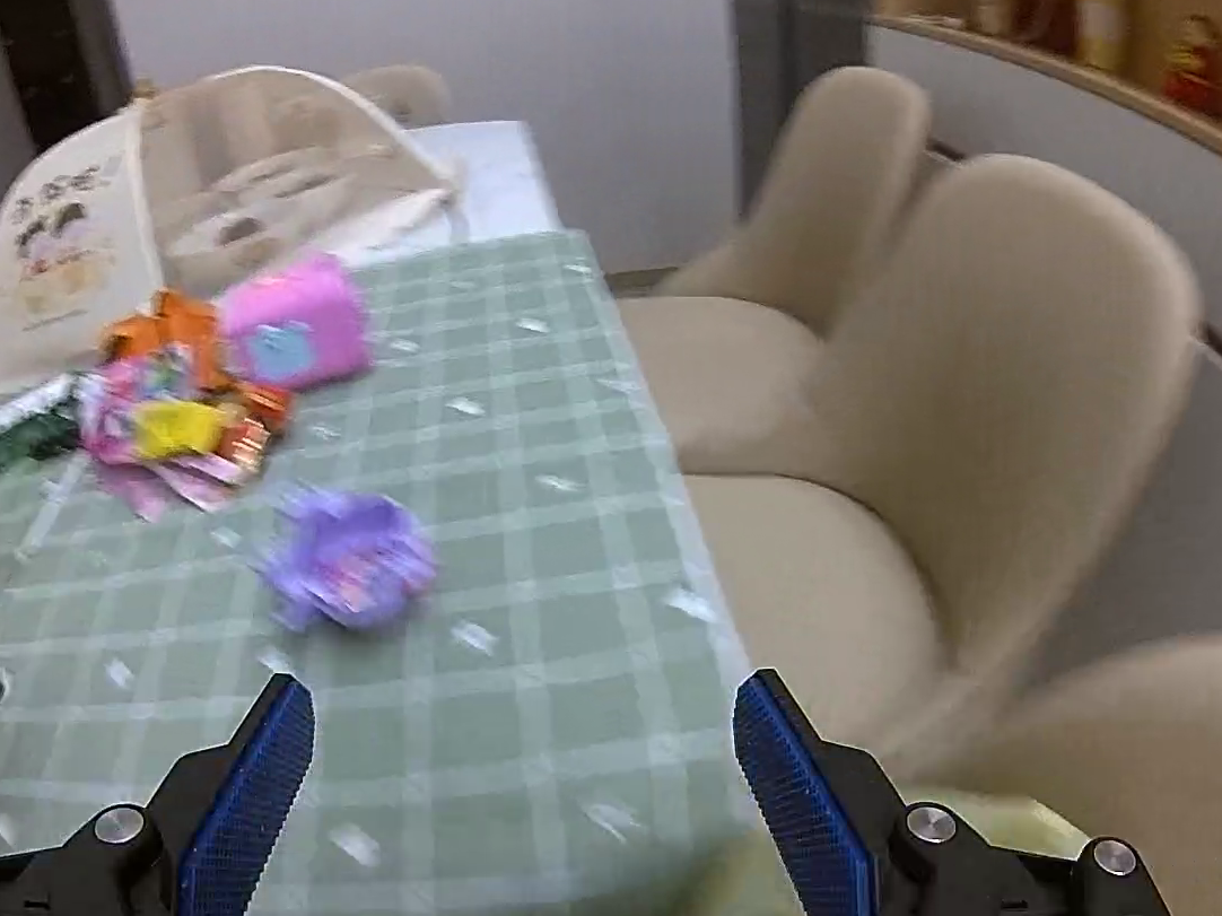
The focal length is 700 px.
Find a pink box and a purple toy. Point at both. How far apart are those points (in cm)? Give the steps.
Pink box: pixel (293, 324), depth ≈ 45.3 cm
Purple toy: pixel (355, 558), depth ≈ 32.1 cm
Difference across the image ≈ 17.0 cm
Depth difference = 45.3 - 32.1 = 13.2 cm
Straight-line distance = √(difference across the image² + depth difference²) = √(17.0² + 13.2²) = 21.5 cm
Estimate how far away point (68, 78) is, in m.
2.771
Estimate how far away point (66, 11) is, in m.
2.635
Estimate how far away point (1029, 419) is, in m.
0.483
